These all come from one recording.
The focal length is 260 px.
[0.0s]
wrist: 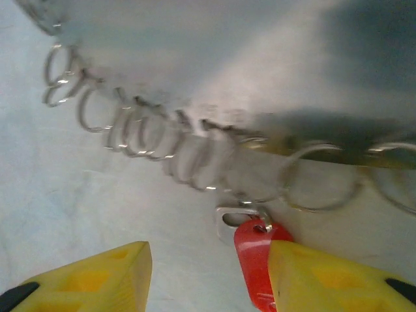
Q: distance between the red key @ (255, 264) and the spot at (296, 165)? 4.3 cm
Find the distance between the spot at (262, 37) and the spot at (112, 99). 6.7 cm
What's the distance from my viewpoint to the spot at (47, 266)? 23.8 cm
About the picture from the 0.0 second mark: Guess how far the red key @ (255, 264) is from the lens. 9.7 cm
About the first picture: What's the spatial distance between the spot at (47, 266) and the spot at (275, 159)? 25.6 cm
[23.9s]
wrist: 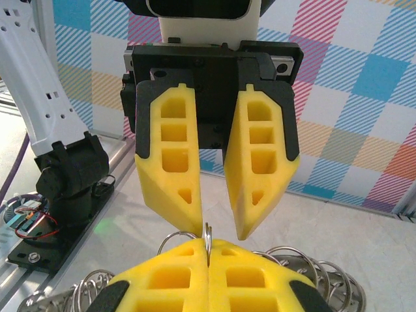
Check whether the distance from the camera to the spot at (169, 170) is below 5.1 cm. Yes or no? no
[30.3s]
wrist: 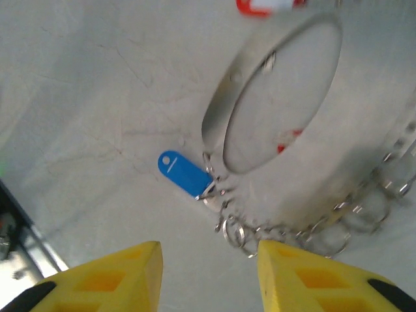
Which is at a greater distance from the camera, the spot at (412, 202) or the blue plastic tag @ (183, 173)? the blue plastic tag @ (183, 173)
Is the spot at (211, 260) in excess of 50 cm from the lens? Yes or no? no
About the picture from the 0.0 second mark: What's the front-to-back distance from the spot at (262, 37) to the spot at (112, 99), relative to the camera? 3.8 cm
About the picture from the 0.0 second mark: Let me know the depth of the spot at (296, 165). 7.9 cm
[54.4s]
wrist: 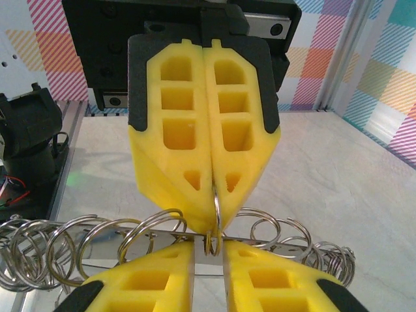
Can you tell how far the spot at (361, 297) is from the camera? 30.9 cm
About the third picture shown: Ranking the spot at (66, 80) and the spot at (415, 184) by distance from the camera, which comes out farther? the spot at (66, 80)
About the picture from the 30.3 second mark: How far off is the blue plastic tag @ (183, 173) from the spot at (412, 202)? 14.3 cm
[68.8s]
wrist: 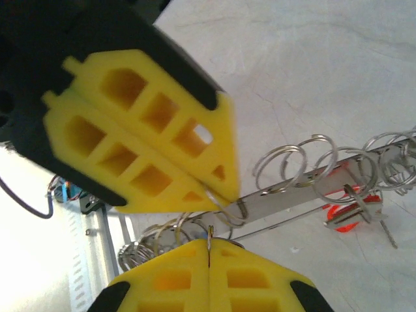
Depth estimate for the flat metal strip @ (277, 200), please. 10.8 cm
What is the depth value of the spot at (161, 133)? 7.3 cm
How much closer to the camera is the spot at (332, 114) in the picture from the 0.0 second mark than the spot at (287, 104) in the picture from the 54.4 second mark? 76.7 cm
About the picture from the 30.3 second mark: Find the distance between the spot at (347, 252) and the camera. 15.2 cm
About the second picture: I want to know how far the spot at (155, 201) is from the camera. 10.6 cm
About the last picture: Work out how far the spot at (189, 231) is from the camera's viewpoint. 10.8 cm
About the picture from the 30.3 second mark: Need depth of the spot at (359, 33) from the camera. 15.1 cm
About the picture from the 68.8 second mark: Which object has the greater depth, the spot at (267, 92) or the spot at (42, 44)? the spot at (267, 92)
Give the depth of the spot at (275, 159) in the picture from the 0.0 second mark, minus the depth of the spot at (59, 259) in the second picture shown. -26.9 cm
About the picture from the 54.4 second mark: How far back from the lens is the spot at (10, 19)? 52.1 cm
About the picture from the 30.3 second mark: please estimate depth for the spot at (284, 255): 7.8 cm
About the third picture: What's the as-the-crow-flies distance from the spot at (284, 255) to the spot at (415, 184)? 10.9 cm
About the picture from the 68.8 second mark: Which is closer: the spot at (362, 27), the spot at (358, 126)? the spot at (358, 126)
